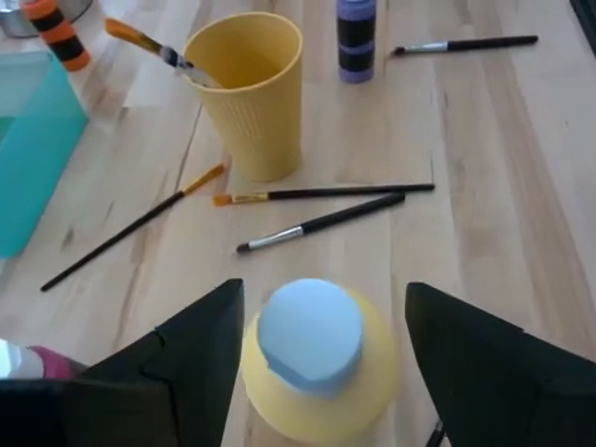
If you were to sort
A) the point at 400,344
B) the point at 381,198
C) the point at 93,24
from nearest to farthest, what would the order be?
1. the point at 400,344
2. the point at 381,198
3. the point at 93,24

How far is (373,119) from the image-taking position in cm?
35.6

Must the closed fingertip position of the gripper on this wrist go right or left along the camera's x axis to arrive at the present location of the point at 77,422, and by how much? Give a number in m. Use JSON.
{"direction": "left", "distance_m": 0.029}

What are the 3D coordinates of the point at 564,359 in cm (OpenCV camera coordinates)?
(4.3, 2.2, 6.5)

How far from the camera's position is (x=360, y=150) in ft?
1.113

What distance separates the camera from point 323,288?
105mm

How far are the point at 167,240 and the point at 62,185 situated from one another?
0.419 feet

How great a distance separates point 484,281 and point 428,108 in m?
0.165

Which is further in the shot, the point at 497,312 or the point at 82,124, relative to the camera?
the point at 82,124

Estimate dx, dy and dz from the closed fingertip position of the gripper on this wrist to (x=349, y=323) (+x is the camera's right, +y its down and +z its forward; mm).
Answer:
(5, 4, -11)

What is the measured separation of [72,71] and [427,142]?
1.294 feet

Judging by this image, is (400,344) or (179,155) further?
(179,155)

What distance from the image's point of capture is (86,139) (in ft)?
1.266

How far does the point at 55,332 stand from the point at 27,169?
137mm

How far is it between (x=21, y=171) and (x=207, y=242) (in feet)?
0.535

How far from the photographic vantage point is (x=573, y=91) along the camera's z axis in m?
0.348

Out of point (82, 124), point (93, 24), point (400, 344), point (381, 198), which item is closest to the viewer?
point (400, 344)

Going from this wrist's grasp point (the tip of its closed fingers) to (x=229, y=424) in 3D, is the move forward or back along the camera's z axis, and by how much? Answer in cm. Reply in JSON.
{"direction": "forward", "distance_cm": 12.7}

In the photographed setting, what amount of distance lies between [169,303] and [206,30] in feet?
0.626

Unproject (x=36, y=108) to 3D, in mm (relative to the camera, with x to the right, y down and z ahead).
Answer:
(-218, -96, 328)

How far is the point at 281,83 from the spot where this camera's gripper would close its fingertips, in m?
0.170

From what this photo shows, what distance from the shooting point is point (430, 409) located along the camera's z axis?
229 mm

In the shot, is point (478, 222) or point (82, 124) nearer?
point (478, 222)

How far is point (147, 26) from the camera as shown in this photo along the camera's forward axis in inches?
18.96

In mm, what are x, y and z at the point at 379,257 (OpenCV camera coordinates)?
(57, 24, 285)

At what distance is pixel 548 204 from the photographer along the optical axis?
292 millimetres

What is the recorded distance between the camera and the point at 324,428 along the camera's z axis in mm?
108
